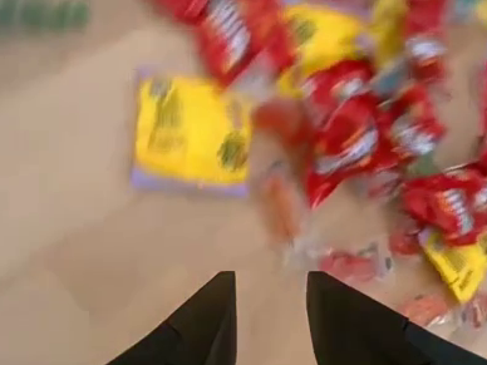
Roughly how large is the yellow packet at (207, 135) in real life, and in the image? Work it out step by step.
Physical size ~ 7.7 cm
Edges: (137, 130), (250, 138)
Apparent size = sqrt((250 - 137)**2 + (138 - 130)**2) = 113 px
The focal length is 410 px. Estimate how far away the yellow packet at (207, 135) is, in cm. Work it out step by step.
Distance = focal length * physical size / apparent size = 410 * 7.7 / 113 = 27.9 cm
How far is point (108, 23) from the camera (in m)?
0.253
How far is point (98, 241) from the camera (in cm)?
24.7
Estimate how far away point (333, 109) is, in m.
0.282
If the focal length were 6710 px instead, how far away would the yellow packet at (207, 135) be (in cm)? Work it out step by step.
Distance = focal length * physical size / apparent size = 6710 * 7.7 / 113 = 457.2 cm
